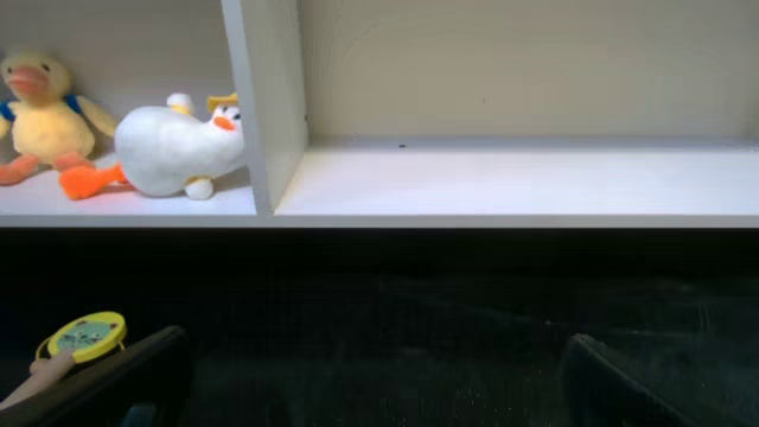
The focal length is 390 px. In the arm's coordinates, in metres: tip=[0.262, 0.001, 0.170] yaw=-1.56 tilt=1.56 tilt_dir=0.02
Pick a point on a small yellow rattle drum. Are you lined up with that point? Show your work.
Small yellow rattle drum: at (93, 336)
Going straight down, the gripper lands: below the image
Error right in the image ≈ -0.225 m
Error up in the image ≈ 0.134 m
Image right, in the arm's axes = (cos(yaw), sin(yaw)) = (cos(-1.56), sin(-1.56)) = (0.011, -1.000)
Image up, in the arm's axes = (-sin(yaw), cos(yaw)) = (1.000, 0.011)
Move = error right × image right + error up × image up = -0.225 × (0.011, -1.000) + 0.134 × (1.000, 0.011) = (0.132, 0.226) m
New position = tip + move = (0.262, 0.001) + (0.132, 0.226) = (0.394, 0.227) m
Length of the move = √(0.132² + 0.226²) = 0.262 m
Lined up (within 0.02 m)? 0.262 ≥ 0.02, so no
